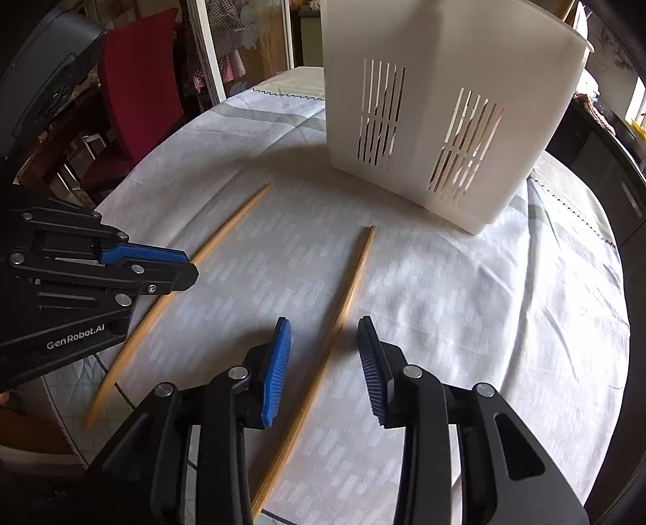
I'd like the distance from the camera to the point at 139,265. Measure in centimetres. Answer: 10.0 centimeters
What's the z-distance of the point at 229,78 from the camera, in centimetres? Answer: 85.6 centimeters
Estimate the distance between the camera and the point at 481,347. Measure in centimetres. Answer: 11.8 centimeters
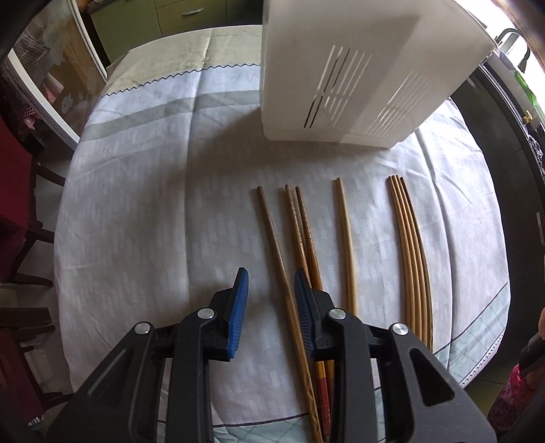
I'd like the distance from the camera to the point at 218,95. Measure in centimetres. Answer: 17.5 centimeters
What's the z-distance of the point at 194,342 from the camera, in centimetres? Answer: 6.1 centimeters
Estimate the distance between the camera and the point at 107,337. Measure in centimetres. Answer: 11.3 centimeters
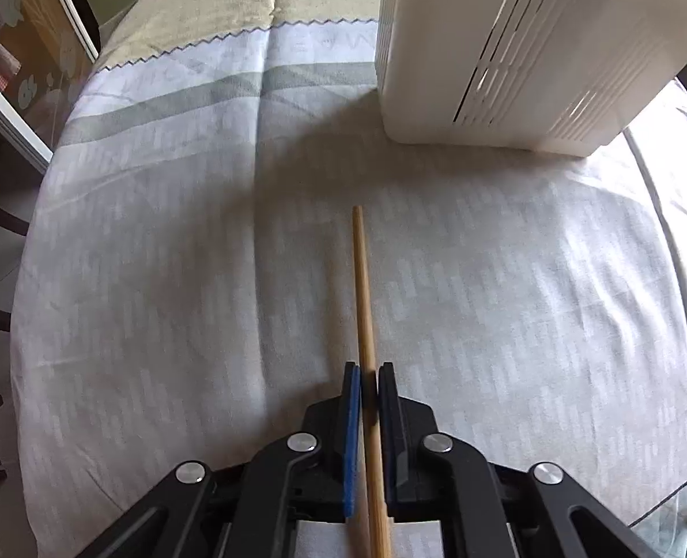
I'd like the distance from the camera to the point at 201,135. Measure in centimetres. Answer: 16.8 centimeters
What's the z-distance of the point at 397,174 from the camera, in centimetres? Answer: 16.1 centimeters
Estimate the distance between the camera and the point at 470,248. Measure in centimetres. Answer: 15.0 centimeters
